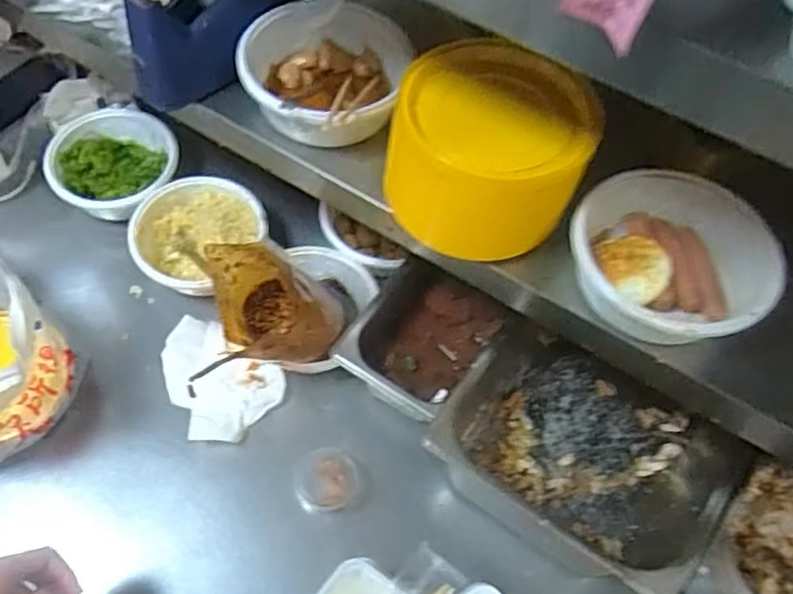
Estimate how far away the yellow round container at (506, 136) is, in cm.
57.0
